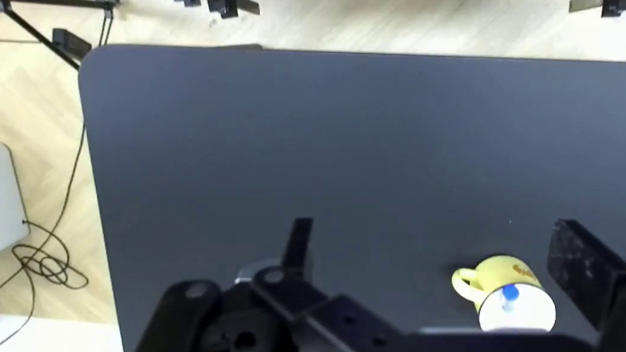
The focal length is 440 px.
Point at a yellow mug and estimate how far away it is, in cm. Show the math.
Position in the image: (501, 286)
Endpoints: (479, 316), (535, 277)
Apparent size = √((535 − 479)² + (316 − 277)²) = 68 px
Physical size ≈ 8.6 cm
Distance = focal length × physical size ÷ apparent size = 440 × 8.6 ÷ 68 = 55.6 cm
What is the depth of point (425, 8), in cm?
114.4
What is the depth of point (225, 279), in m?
0.655
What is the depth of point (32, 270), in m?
1.602
